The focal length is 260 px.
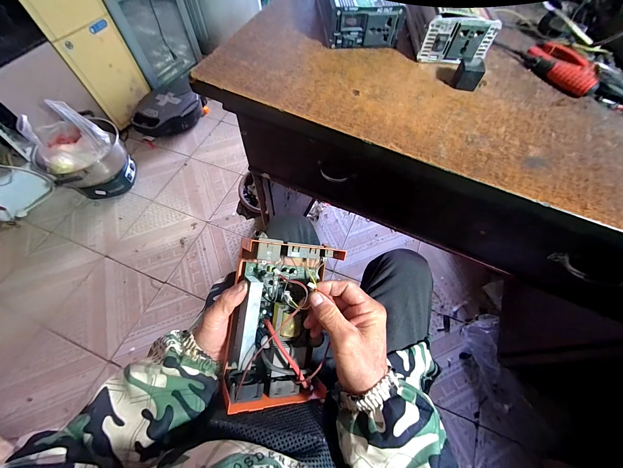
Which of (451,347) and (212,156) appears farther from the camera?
(212,156)

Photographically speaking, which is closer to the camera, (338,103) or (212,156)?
(338,103)

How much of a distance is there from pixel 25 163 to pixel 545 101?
1665 millimetres

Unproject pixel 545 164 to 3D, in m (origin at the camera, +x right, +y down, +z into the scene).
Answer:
(0.263, -0.078, 0.295)

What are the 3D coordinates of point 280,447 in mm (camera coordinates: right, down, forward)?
(-32, 217, 267)

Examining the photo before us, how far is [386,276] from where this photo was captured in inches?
21.31

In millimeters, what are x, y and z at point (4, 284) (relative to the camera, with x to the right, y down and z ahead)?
(-1261, 209, 1079)

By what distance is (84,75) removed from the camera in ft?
3.929

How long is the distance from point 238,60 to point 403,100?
23.0 centimetres

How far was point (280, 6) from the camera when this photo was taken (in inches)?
16.77

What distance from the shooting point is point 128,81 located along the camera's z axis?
1.376m

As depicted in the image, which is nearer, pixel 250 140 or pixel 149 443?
pixel 149 443

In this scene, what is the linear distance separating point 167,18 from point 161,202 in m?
1.083

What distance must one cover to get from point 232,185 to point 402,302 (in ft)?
3.383

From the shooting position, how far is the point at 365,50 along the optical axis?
384 millimetres

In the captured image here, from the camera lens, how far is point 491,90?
0.353 metres

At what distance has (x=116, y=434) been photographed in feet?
0.867

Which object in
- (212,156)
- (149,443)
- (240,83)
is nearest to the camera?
(149,443)

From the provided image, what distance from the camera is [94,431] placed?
26.8 cm

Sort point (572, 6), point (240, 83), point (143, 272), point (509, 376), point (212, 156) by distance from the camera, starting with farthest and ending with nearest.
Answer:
1. point (212, 156)
2. point (143, 272)
3. point (509, 376)
4. point (572, 6)
5. point (240, 83)

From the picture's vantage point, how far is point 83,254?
1120 millimetres

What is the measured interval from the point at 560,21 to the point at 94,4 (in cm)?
165.0

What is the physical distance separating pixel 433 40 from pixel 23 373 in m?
1.479
